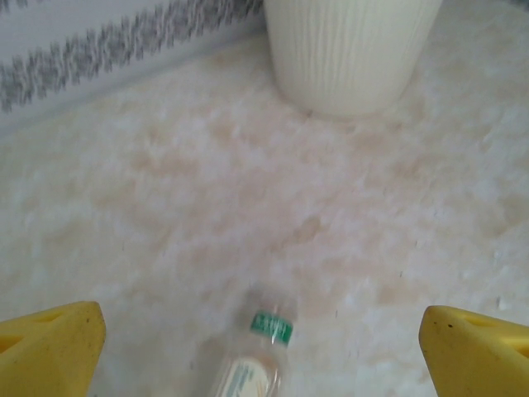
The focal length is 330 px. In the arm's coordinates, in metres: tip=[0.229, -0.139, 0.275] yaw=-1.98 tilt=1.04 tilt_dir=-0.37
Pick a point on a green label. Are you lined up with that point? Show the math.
Green label: at (267, 324)
Going straight down, the gripper lands at: (279, 384)
Error right in the image ≈ -0.011 m
Error up in the image ≈ 0.050 m
Image right, in the arm's axes = (cos(yaw), sin(yaw)) = (cos(-1.98), sin(-1.98)) = (-0.398, -0.917)
Image up, in the arm's axes = (-sin(yaw), cos(yaw)) = (0.917, -0.398)
Move = error right · image right + error up · image up = -0.011 · (-0.398, -0.917) + 0.050 · (0.917, -0.398) = (0.050, -0.010) m
Goal = tip + move = (0.229, -0.139) + (0.050, -0.010) = (0.279, -0.149) m
Length of the move = √(0.050² + (-0.010)²) = 0.051 m
Lined up (within 0.02 m)? 0.051 ≥ 0.02, so no
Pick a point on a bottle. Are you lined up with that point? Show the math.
Bottle: at (254, 365)
Going straight down, the gripper lands at: (279, 384)
Error right in the image ≈ -0.021 m
Error up in the image ≈ 0.014 m
Image right, in the arm's axes = (cos(yaw), sin(yaw)) = (cos(-1.98), sin(-1.98)) = (-0.398, -0.917)
Image up, in the arm's axes = (-sin(yaw), cos(yaw)) = (0.917, -0.398)
Move = error right · image right + error up · image up = -0.021 · (-0.398, -0.917) + 0.014 · (0.917, -0.398) = (0.021, 0.014) m
Goal = tip + move = (0.229, -0.139) + (0.021, 0.014) = (0.250, -0.125) m
Length of the move = √(0.021² + 0.014²) = 0.025 m
Lined up (within 0.02 m)? 0.025 ≥ 0.02, so no
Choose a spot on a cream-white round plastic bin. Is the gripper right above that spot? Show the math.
Cream-white round plastic bin: at (345, 54)
Going straight down, the gripper lands at: (279, 384)
Error right in the image ≈ 0.092 m
Error up in the image ≈ 0.344 m
Image right, in the arm's axes = (cos(yaw), sin(yaw)) = (cos(-1.98), sin(-1.98)) = (-0.398, -0.917)
Image up, in the arm's axes = (-sin(yaw), cos(yaw)) = (0.917, -0.398)
Move = error right · image right + error up · image up = 0.092 · (-0.398, -0.917) + 0.344 · (0.917, -0.398) = (0.279, -0.221) m
Goal = tip + move = (0.229, -0.139) + (0.279, -0.221) = (0.508, -0.360) m
Length of the move = √(0.279² + (-0.221)²) = 0.356 m
Lined up (within 0.02 m)? 0.356 ≥ 0.02, so no
